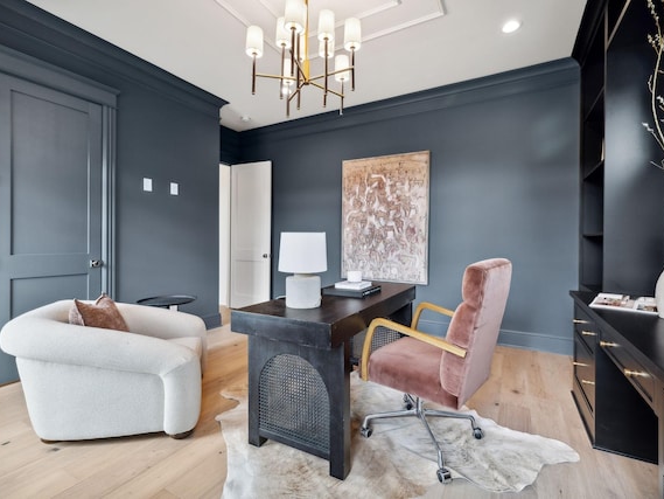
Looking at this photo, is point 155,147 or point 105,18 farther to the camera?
point 155,147

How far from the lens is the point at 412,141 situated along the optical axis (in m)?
3.78

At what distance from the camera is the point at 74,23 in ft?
8.46

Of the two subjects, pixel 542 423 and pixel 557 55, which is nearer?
pixel 542 423

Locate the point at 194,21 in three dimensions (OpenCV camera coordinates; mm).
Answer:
(-1041, -1723, 2494)

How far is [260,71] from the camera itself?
3.28m

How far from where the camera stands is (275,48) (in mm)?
2872

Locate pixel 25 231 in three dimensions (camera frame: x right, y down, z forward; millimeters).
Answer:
(-2265, -129, 2446)

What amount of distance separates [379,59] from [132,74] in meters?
2.30

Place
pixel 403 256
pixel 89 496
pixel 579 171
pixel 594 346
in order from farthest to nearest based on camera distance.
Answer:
pixel 403 256
pixel 579 171
pixel 594 346
pixel 89 496

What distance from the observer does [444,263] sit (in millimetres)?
3609

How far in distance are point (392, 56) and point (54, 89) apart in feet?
9.12

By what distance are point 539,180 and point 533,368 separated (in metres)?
1.75

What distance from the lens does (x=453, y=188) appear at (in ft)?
11.7

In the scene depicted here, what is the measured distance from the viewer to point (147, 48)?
2.88 meters

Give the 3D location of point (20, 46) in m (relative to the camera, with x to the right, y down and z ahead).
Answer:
(-2.26, -1.47, 2.40)

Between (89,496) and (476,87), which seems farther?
(476,87)

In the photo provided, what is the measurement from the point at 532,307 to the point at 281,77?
10.0 feet

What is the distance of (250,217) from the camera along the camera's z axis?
4.88m

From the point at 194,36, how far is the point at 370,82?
1.69 m

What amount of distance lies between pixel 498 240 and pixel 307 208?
2397 millimetres

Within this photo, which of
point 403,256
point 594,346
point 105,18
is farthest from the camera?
point 403,256

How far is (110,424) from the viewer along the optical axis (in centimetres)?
172
